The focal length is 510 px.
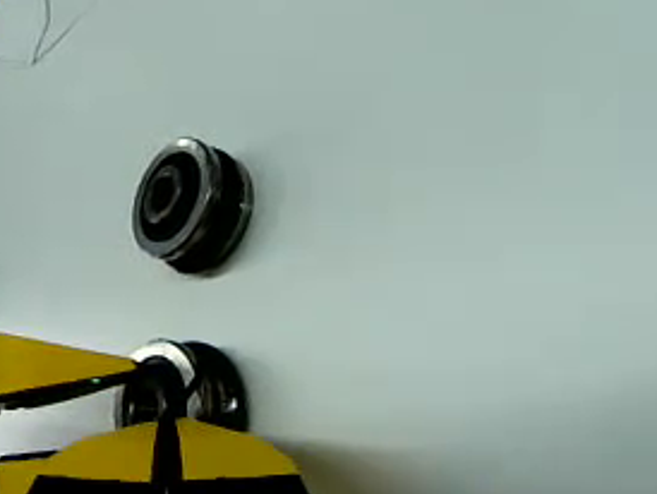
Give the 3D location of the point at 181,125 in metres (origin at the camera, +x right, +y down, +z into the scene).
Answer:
(-0.061, -0.051, 0.202)

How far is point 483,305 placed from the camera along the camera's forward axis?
112 mm

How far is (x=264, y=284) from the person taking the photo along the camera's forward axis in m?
0.153

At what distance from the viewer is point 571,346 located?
0.098m

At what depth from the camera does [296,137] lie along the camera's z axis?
16.0 centimetres

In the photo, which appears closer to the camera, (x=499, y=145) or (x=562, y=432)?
(x=562, y=432)

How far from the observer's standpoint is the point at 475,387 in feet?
0.356

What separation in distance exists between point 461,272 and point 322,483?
6.2 cm

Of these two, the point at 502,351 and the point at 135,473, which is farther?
the point at 502,351

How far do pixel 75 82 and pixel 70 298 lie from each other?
16.3cm

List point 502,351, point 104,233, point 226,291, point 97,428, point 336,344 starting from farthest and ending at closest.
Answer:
point 104,233
point 97,428
point 226,291
point 336,344
point 502,351

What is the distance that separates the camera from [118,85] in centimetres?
25.1

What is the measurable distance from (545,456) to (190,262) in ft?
0.397

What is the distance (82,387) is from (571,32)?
0.165 m

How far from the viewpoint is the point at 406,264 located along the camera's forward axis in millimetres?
127

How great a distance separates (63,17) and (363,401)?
408 mm

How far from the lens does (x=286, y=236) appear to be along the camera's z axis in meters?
0.153

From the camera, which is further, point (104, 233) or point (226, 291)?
point (104, 233)

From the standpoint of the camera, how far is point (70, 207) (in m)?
0.247

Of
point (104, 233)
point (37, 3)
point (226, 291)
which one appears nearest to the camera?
point (226, 291)

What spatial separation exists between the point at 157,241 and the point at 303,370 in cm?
6.5

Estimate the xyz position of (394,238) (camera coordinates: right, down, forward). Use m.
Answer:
(0.017, -0.002, 0.131)

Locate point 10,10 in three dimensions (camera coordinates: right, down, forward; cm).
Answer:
(-41.4, -32.1, 52.9)
